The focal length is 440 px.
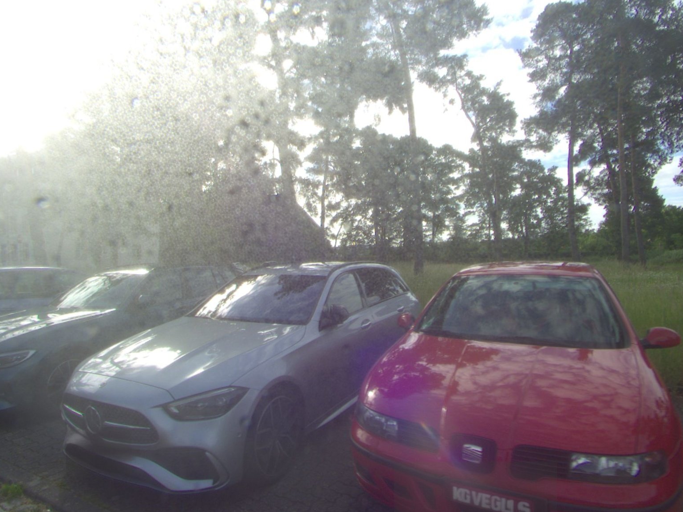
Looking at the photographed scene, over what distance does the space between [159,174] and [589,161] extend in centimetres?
4814

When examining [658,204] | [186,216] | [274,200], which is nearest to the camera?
[274,200]

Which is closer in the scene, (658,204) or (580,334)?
(580,334)

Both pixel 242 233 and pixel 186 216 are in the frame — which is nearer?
pixel 242 233

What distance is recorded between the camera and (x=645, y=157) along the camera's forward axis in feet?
137

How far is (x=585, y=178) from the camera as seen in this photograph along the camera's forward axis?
47098mm

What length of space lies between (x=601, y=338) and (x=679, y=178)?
40.5 metres

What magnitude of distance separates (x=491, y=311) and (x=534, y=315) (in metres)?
0.73

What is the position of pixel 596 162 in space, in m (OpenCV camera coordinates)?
(25.81, -9.18, 46.61)

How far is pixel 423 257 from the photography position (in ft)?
79.0

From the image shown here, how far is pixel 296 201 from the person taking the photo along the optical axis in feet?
47.2

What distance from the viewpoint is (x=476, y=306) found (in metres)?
5.10

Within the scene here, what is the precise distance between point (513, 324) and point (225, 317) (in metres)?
2.68

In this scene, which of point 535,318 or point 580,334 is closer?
point 580,334

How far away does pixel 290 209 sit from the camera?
13340 mm

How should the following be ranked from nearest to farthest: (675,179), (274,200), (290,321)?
(290,321)
(274,200)
(675,179)

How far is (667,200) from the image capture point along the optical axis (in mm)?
43763

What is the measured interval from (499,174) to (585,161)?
28.1ft

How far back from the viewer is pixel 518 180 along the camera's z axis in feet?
173

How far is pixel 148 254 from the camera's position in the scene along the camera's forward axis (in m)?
63.6

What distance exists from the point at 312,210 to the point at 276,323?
10364 mm

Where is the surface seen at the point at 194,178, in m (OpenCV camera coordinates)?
(-9.39, -4.75, 27.22)

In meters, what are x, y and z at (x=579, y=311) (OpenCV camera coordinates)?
(2.45, 0.56, 4.71)
